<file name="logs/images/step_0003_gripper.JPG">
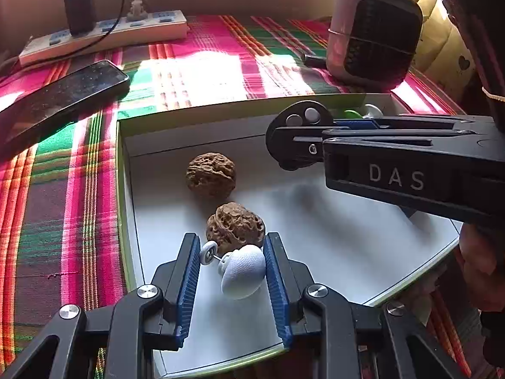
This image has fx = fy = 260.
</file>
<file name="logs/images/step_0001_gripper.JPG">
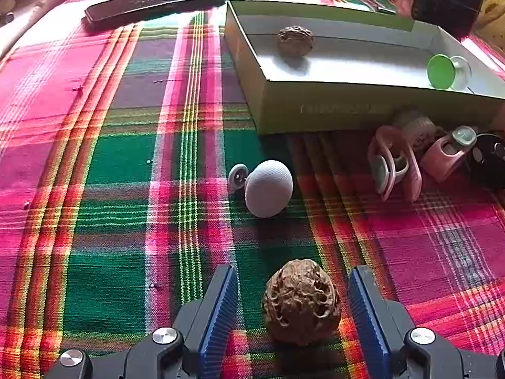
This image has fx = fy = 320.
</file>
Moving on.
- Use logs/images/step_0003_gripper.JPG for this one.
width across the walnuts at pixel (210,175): 0.030 m.
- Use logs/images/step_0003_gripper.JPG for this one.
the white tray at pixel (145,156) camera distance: 0.179 m.
